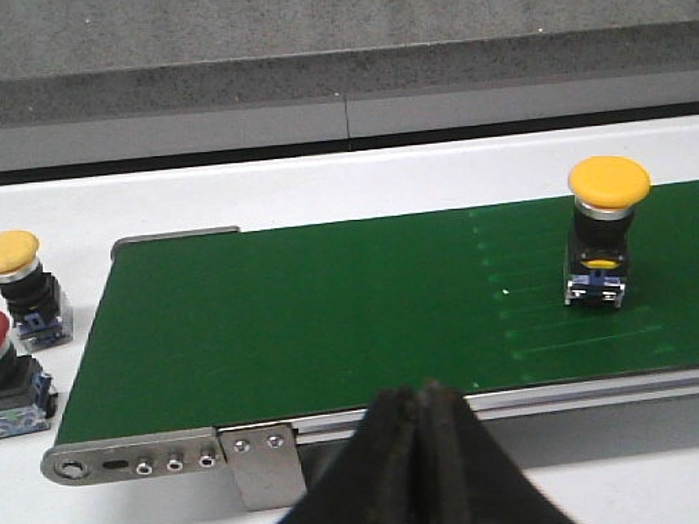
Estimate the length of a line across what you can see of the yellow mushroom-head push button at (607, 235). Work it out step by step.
True span: about 7.6 cm
Opposite edges: (605, 304), (610, 156)
Span in pixels = sqrt((610 - 605)^2 + (304 - 156)^2) = 148 px
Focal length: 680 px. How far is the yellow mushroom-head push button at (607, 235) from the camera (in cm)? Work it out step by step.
Distance = focal length * true span / span in pixels = 680 * 7.6 / 148 = 34.9 cm
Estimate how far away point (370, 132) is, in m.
0.621
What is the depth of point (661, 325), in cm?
35.1
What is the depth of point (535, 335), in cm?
35.1
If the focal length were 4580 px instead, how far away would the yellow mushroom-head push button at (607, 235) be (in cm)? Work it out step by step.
Distance = focal length * true span / span in pixels = 4580 * 7.6 / 148 = 235.2 cm
